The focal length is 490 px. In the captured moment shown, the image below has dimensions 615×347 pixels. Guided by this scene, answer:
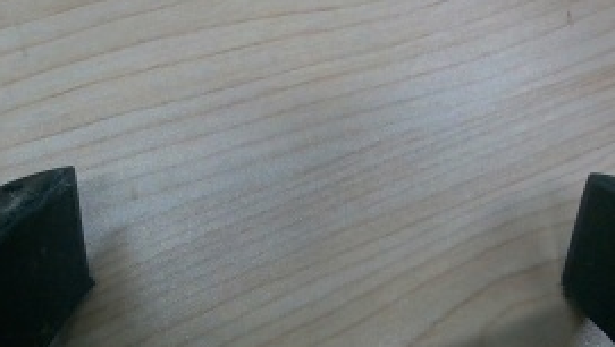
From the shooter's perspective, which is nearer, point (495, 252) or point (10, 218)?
point (10, 218)

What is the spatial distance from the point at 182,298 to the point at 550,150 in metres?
0.084

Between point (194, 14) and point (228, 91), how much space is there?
0.025 metres

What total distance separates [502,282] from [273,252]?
0.147 ft

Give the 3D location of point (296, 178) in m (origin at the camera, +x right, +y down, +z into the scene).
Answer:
(-0.003, 0.001, 0.105)

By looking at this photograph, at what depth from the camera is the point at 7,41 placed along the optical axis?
0.377 feet

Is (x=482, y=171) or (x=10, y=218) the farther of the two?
(x=482, y=171)

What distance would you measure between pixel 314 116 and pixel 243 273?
0.126 feet

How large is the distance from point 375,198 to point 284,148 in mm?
22

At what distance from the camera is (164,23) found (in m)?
0.120

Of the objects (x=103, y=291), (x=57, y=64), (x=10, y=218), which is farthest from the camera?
(x=57, y=64)

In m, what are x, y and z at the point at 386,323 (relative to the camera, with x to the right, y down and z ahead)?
(0.015, 0.028, 0.093)

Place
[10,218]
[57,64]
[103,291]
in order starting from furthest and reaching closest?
[57,64], [103,291], [10,218]

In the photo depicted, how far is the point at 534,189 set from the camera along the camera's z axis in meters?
0.107

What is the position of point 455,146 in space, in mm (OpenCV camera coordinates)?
(32, -6, 110)

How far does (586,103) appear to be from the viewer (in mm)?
117

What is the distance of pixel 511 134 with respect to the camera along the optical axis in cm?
11.2

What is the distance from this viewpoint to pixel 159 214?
99 millimetres

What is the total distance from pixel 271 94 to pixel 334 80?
0.015 meters

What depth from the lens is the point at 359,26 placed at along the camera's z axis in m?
0.123

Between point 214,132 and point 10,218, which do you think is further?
point 214,132

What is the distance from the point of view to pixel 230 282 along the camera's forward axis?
94 mm

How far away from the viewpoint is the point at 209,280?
0.094 metres
